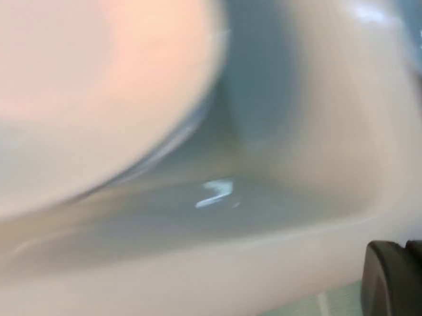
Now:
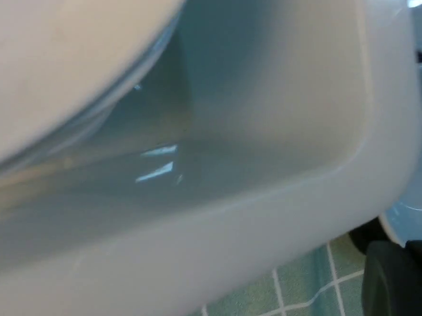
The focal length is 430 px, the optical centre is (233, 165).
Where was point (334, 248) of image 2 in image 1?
hidden
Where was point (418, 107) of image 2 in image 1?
out of view
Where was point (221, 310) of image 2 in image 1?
out of view
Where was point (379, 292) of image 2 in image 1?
on the gripper
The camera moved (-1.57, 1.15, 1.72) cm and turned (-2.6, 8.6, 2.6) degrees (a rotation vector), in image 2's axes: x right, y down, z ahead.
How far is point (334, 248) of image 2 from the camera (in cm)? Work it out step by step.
Same point in image 1: hidden, so can't triangulate
Depth by eye ≈ 29.3 cm
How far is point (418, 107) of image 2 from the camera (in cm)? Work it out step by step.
Same point in image 1: out of view, so can't triangulate
Depth by eye ≈ 13.8 cm
